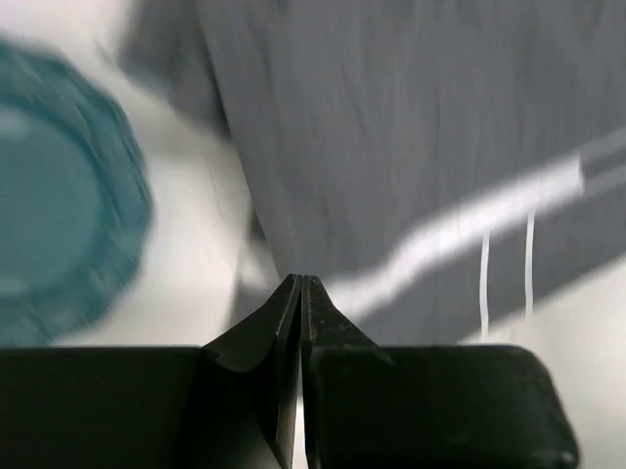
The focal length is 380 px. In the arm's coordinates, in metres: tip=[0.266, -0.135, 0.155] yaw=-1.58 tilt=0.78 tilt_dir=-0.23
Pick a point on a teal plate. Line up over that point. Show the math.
Teal plate: at (49, 195)
Spot straight below the gripper: (269, 237)
Offset right in the image ~ -0.145 m
Offset up in the image ~ 0.034 m
Image right, in the arm's axes = (cos(yaw), sin(yaw)) = (cos(-1.58), sin(-1.58)) = (-0.009, -1.000)
Image up, in the arm's axes = (-sin(yaw), cos(yaw)) = (1.000, -0.009)
Move = offset right * image right + offset up * image up = -0.145 * (-0.009, -1.000) + 0.034 * (1.000, -0.009) = (0.035, 0.145) m
New position = tip + move = (0.266, -0.135) + (0.035, 0.145) = (0.301, 0.010) m
Distance to move = sqrt(0.035**2 + 0.145**2) = 0.149 m
Lined up before moving (within 0.02 m)? 0.149 >= 0.02, so no
